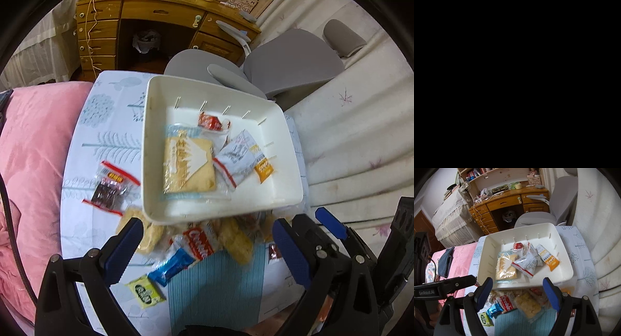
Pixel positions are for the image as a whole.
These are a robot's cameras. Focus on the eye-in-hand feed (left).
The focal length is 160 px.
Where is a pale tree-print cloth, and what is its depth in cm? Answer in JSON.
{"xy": [108, 134], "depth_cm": 26.5}
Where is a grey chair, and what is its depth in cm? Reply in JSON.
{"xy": [292, 59], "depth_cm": 47.2}
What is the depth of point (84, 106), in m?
0.251
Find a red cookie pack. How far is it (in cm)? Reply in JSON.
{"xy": [199, 241], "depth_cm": 25.7}
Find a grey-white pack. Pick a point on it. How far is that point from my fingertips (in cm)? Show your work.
Where the fingertips would meet: pixel (205, 216), depth ≈ 13.1 cm
Grey-white pack: pixel (238, 157), depth ≈ 29.1 cm
Ahead = object depth − fingertip depth = 29.1 − 13.1 = 16.0 cm
Right of the fingertips ≈ 6.0 cm
Down from the fingertips ≈ -6.7 cm
Distance = √(ahead² + right² + down²) = √(16.0² + 6.0² + (-6.7)²) = 18.4 cm
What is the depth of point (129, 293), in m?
0.207
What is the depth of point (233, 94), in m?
0.311
